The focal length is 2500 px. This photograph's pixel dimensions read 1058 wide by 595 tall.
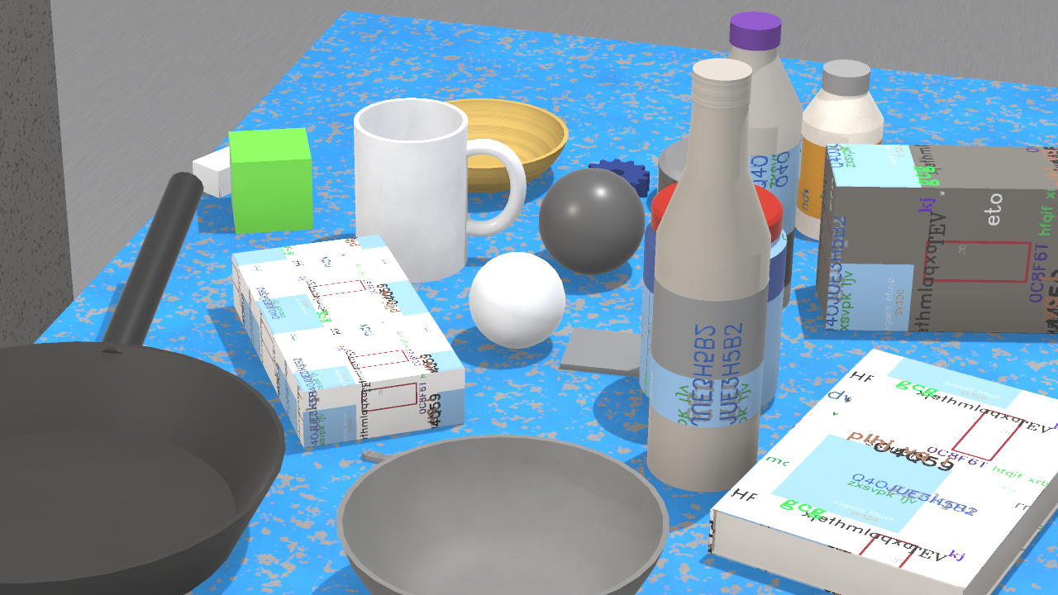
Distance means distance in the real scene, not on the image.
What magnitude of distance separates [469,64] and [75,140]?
1457 millimetres

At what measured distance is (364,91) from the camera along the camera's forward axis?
182.6 cm

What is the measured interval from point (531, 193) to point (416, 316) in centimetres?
26.0

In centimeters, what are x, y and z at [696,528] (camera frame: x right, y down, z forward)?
(8.7, 12.1, 130.5)

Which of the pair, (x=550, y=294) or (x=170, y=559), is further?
(x=550, y=294)

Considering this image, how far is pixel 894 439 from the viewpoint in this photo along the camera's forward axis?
1335 mm

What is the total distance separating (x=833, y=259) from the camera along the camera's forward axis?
4.859 ft

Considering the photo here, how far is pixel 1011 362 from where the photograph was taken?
1471mm

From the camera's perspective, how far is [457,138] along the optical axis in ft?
5.000

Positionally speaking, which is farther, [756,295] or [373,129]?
[373,129]

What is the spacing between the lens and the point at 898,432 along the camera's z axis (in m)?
1.342

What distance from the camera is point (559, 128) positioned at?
66.62 inches

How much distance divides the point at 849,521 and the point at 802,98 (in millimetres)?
620

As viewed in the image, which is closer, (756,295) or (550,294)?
(756,295)

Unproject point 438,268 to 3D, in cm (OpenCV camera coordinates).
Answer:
(-5.6, -1.8, 155.2)

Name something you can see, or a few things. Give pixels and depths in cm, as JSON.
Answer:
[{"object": "ball", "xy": [517, 300], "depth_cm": 144.3}, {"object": "mug", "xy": [424, 184], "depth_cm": 152.2}]

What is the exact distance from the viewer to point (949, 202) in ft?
4.801

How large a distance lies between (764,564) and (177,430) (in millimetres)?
332
